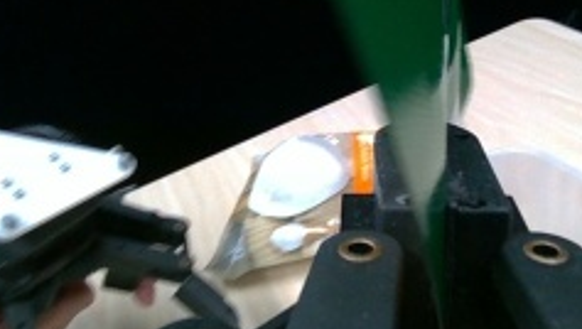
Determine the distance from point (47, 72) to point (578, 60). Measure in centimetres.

67.2

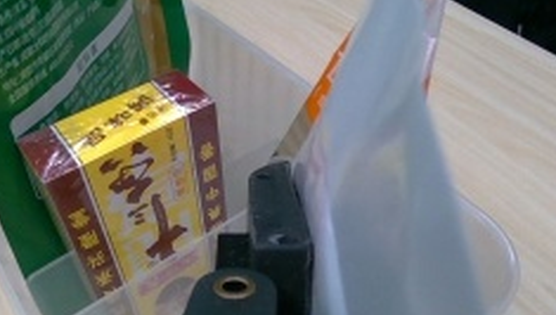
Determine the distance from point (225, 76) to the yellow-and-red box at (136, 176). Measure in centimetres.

13.2

